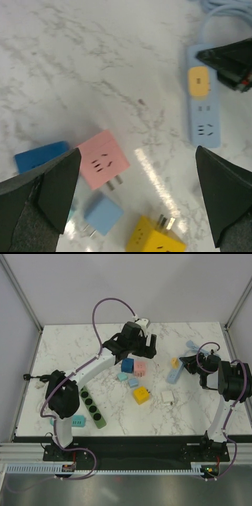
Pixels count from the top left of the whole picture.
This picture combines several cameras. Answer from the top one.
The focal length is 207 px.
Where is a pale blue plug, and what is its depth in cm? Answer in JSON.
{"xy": [102, 215], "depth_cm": 28.8}
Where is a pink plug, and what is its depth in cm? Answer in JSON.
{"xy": [102, 165], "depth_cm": 26.3}
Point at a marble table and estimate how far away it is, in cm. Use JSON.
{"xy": [74, 63], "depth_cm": 32.3}
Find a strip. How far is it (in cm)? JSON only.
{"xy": [204, 123], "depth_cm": 33.5}
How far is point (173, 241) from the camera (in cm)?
27.6
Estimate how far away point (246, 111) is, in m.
0.391
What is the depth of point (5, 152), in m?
0.291
